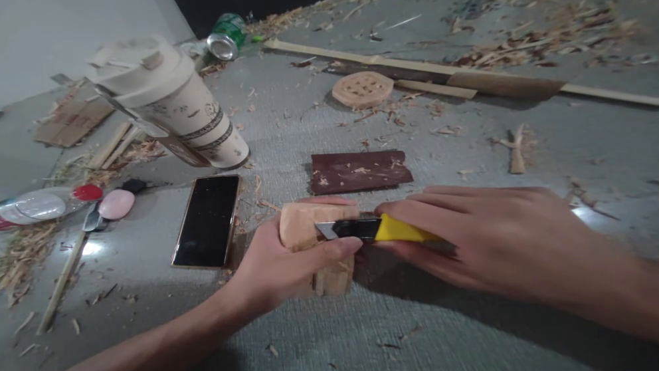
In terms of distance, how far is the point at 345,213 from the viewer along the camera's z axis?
17.9 cm

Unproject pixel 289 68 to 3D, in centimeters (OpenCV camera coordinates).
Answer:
(-7.9, -29.6, 41.4)

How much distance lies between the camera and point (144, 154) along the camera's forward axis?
0.329 metres

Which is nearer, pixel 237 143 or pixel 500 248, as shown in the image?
pixel 500 248

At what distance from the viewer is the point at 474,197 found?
0.549 feet

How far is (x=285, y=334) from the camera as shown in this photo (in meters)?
0.190

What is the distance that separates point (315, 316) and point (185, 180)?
297 mm

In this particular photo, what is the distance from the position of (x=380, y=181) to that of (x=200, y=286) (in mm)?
268

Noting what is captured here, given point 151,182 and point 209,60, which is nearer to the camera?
point 151,182

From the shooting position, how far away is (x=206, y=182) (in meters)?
0.276

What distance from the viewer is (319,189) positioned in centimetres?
26.5

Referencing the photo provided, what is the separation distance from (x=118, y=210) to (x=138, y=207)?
2.7cm

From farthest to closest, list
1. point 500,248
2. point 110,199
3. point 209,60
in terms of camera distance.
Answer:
point 209,60, point 110,199, point 500,248

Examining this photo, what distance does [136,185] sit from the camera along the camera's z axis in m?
0.286

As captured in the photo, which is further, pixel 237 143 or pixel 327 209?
pixel 237 143

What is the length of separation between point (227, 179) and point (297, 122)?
16.5 cm

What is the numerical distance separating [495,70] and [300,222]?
0.382 meters

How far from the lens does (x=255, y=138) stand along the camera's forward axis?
12.91 inches

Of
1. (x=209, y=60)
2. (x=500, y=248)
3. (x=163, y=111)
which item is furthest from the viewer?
(x=209, y=60)

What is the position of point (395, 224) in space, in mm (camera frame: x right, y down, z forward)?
(50, 41, 178)

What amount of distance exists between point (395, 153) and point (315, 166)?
3.92 inches

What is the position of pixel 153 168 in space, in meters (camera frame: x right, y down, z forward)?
(-0.306, -0.041, 0.312)

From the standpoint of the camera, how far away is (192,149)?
0.726 ft
